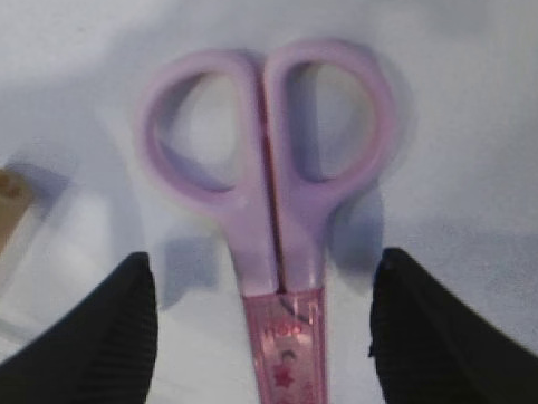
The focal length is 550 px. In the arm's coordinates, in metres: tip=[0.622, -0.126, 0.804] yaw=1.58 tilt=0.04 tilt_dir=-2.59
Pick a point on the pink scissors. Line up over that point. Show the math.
Pink scissors: pixel (281, 239)
Going straight down, the gripper lands at: (261, 266)
Offset right in the picture ≈ 0.004 m
Offset up in the picture ≈ 0.007 m
Picture right, in the arm's axes = (cos(yaw), sin(yaw)) = (cos(1.58), sin(1.58)) = (-0.009, 1.000)
Picture up, in the arm's axes = (-sin(yaw), cos(yaw)) = (-1.000, -0.009)
Move = offset right × picture right + offset up × picture up = 0.004 × (-0.009, 1.000) + 0.007 × (-1.000, -0.009) = (-0.007, 0.004) m
New position = tip + move = (0.622, -0.126) + (-0.007, 0.004) = (0.615, -0.122) m
Distance to move = √((-0.007)² + 0.004²) = 0.008 m
Lined up before the move (within 0.02 m)? 0.008 < 0.02, so yes
